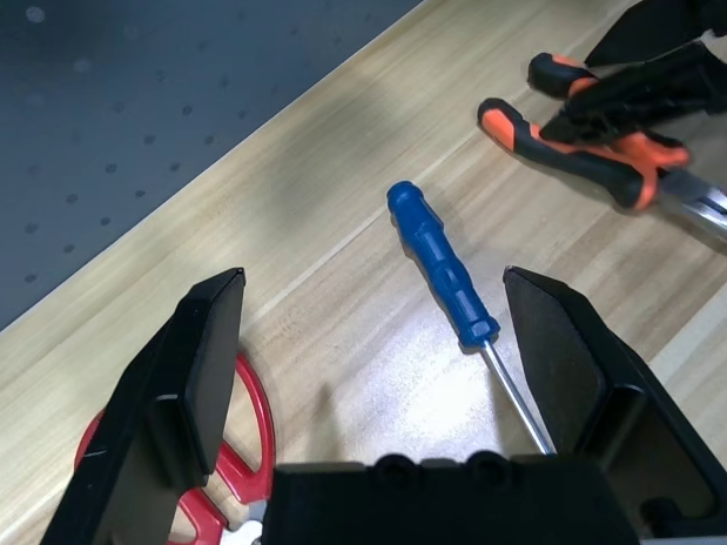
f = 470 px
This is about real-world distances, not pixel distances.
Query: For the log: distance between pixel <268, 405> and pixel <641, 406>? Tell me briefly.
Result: approx 0.185 m
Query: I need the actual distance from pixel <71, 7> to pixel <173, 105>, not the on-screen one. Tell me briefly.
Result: Approximately 0.066 m.
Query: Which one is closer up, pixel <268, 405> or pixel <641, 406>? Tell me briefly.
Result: The nearer one is pixel <641, 406>.
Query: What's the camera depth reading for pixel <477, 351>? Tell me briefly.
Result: 0.227 m or so.
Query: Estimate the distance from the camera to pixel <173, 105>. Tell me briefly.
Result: Maybe 0.252 m.
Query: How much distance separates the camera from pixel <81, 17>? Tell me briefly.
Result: It's roughly 0.196 m from the lens.
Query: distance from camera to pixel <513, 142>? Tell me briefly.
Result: Around 0.269 m.
